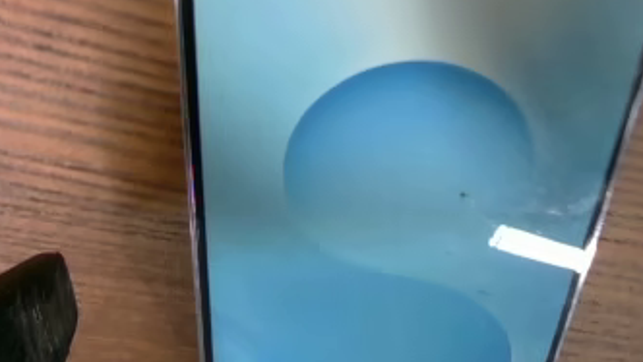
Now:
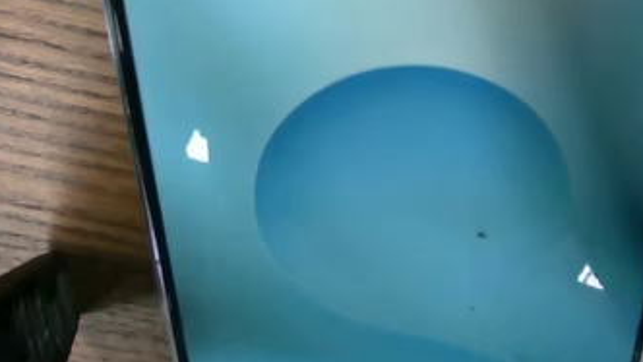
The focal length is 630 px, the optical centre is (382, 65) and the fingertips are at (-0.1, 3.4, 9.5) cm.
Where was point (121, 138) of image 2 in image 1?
[164, 111]
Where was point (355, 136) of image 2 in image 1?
[369, 114]
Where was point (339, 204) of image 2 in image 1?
[351, 168]
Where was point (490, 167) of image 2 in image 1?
[472, 141]
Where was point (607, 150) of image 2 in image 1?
[561, 131]
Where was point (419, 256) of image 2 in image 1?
[409, 211]
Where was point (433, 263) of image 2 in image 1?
[420, 217]
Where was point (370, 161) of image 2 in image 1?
[379, 135]
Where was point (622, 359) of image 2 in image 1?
[561, 294]
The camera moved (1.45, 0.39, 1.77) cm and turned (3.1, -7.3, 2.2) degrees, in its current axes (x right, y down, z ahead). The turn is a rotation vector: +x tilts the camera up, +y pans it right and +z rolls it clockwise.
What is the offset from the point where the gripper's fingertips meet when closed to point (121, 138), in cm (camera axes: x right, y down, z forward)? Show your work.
In image 1: (164, 111)
Lens distortion: small
Corrected for the turn = (164, 111) rotated by (-3.1, 7.3, -2.2) degrees = (252, 150)
Disparity in x = 252 - 121 = 131 px
Pixels from centre = 252 - 382 = -130 px
Depth = (focal length * move right - pixels from centre * move ahead) / disparity = (630 * 1.45 - (-130) * 1.77) / 131 = (913.5 - (-230.1)) / 131 = 1143.6 / 131 = 8.7 cm
Right of the camera = (x - centre x) * depth / focal length = (121 - 382) * 8.7 / 630 = -3.6 cm
Down from the camera = (y - centre y) * depth / focal length = (138 - 65) * 8.7 / 630 = 1.0 cm
From the fingertips = (right, down, depth) - fingertips = (-3.6, 1.0, 8.7) - (-0.1, 3.4, 9.5) = (-3.5, -2.4, -0.8) cm
Would closing now pinch that exact spot? no
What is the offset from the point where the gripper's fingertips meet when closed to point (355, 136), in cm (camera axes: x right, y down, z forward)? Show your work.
In image 1: (369, 114)
Lens distortion: small
Corrected for the turn = (369, 114) rotated by (-3.1, 7.3, -2.2) degrees = (452, 148)
Disparity in x = 452 - 355 = 97 px
Pixels from centre = 452 - 382 = 70 px
Depth = (focal length * move right - pixels from centre * move ahead) / disparity = (630 * 1.45 - 70 * 1.77) / 97 = (913.5 - 123.9) / 97 = 789.6 / 97 = 8.1 cm
Right of the camera = (x - centre x) * depth / focal length = (355 - 382) * 8.1 / 630 = -0.3 cm
Down from the camera = (y - centre y) * depth / focal length = (136 - 65) * 8.1 / 630 = 0.9 cm
From the fingertips = (right, down, depth) - fingertips = (-0.3, 0.9, 8.1) - (-0.1, 3.4, 9.5) = (-0.2, -2.5, -1.4) cm
Would closing now pinch that exact spot? no
